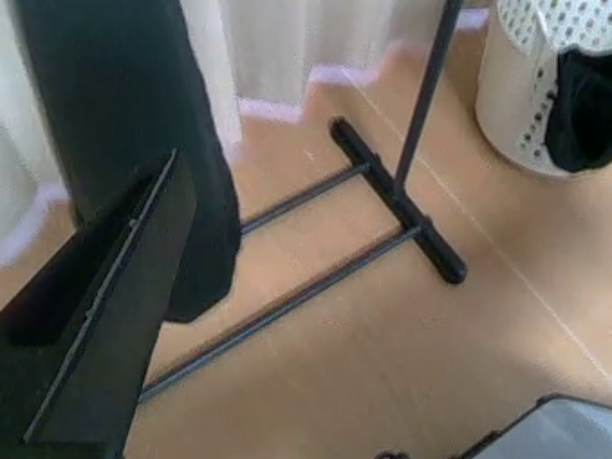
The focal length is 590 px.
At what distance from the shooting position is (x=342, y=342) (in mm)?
1014

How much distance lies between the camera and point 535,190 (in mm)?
1191

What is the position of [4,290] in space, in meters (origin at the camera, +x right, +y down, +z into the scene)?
(-0.512, 0.101, 1.078)

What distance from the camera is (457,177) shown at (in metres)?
1.199

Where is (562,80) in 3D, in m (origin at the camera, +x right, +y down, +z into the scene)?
(0.418, -0.244, 0.919)

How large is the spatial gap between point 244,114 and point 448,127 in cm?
44.1

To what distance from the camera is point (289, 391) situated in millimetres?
974

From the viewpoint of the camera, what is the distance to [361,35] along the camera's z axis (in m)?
1.124

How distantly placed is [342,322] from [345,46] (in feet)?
1.747

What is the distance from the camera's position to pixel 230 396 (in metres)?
0.970

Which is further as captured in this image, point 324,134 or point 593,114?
point 324,134

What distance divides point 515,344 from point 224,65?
2.223ft

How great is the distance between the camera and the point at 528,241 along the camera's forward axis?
3.691ft

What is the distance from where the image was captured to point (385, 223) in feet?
3.727

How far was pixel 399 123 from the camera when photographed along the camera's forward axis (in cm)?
127.0

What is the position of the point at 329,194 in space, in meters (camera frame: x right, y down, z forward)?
(0.046, -0.071, 1.168)

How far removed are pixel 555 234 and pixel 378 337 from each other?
426mm

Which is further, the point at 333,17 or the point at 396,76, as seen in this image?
the point at 396,76

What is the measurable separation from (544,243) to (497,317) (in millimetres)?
197

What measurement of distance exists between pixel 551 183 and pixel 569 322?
1.031 ft
